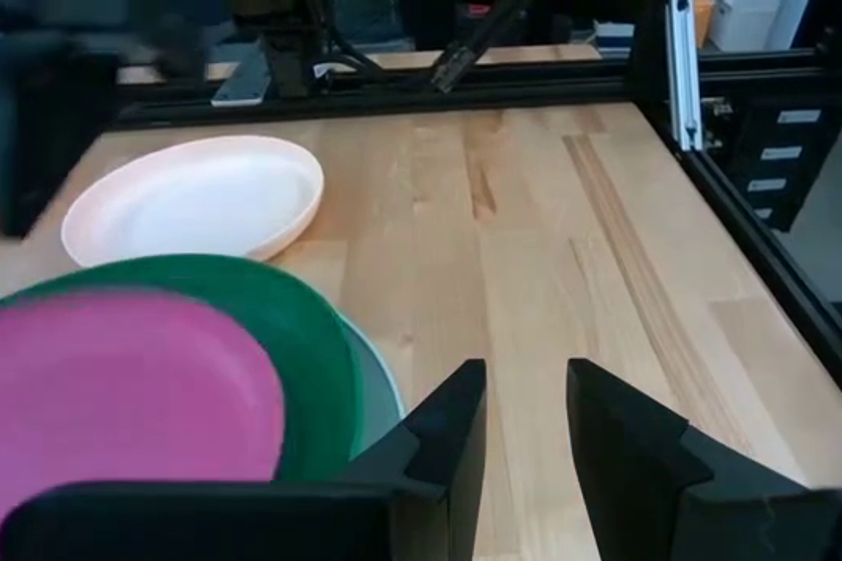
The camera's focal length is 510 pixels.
fingertips to the pink plate at pixel [122, 381]: 18.9 cm to the left; 7.5 cm down; 12.7 cm forward
the dark green plate at pixel [280, 310] forward distance from tips along the gripper's pointing direction: 16.7 cm
the dark green plate at pixel [280, 310] left-right relation to gripper: left
